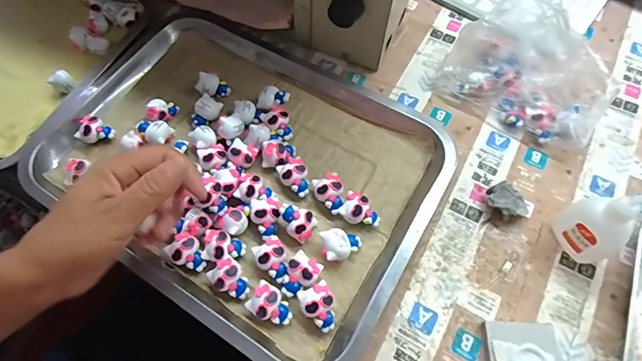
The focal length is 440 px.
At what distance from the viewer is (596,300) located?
0.380 m

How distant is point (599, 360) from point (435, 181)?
0.176 meters

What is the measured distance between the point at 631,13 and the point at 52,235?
0.623 m

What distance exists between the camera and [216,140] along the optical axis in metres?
0.415

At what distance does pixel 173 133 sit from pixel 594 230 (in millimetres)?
375

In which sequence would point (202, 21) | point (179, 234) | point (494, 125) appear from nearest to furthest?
point (179, 234), point (494, 125), point (202, 21)

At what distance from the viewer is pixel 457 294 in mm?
375

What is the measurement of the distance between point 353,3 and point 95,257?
29.8 cm

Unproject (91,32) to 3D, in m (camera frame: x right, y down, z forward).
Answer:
(-0.265, -0.170, 0.474)

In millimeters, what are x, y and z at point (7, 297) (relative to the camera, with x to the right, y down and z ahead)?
(-194, 72, 264)

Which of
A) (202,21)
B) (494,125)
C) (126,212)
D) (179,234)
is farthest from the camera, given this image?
(202,21)

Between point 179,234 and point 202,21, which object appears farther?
point 202,21

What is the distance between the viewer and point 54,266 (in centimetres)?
26.1

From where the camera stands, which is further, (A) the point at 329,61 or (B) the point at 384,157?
(A) the point at 329,61

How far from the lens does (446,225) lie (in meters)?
0.400

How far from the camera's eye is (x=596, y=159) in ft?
1.432

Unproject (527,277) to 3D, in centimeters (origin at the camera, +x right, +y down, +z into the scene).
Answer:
(16.8, 7.8, 38.5)

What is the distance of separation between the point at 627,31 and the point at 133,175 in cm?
54.2

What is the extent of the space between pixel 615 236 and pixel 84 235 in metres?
0.377

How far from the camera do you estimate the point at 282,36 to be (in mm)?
486

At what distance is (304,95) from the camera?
0.454 m

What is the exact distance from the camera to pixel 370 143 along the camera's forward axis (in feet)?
1.416

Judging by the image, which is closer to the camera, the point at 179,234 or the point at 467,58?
the point at 179,234
